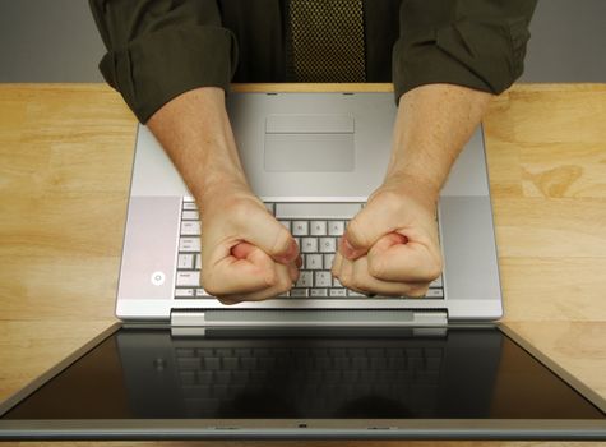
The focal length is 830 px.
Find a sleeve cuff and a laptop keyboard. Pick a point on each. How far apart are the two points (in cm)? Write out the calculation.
Sleeve cuff: pixel (170, 65), depth ≈ 83.9 cm
Laptop keyboard: pixel (308, 239), depth ≈ 86.3 cm
Difference in the image plane ≈ 22.5 cm
Depth difference = 86.3 - 83.9 = 2.4 cm
Distance = √(difference in the image plane² + depth difference²) = √(22.5² + 2.4²) = 22.6 cm
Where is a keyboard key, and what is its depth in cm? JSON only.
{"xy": [317, 210], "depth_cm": 88.3}
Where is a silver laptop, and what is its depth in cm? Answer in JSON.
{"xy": [315, 208], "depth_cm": 88.4}
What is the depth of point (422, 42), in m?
0.845
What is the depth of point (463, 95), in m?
0.837
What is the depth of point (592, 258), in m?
0.885
